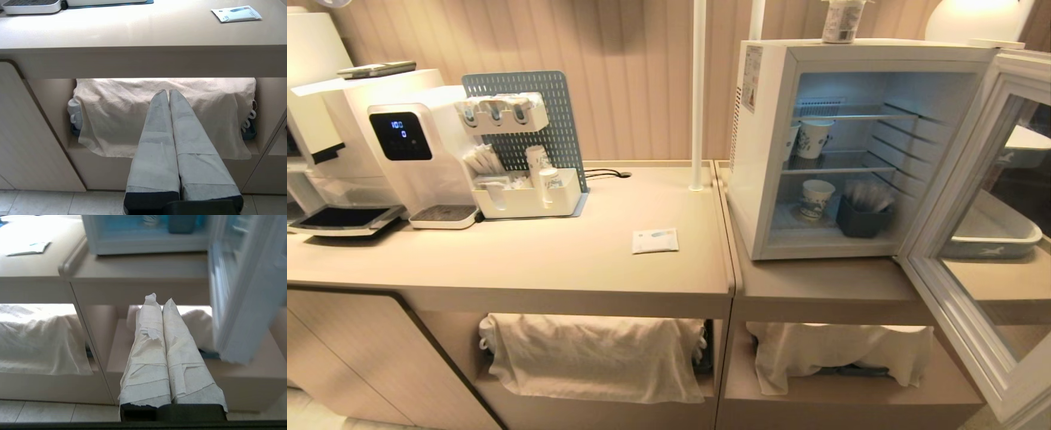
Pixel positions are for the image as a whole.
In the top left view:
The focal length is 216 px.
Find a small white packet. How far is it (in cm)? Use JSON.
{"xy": [236, 14], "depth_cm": 64.5}
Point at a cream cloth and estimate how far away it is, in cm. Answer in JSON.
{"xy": [123, 119], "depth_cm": 89.9}
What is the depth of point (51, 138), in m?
0.837
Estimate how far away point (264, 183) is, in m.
1.051
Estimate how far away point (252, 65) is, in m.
0.565
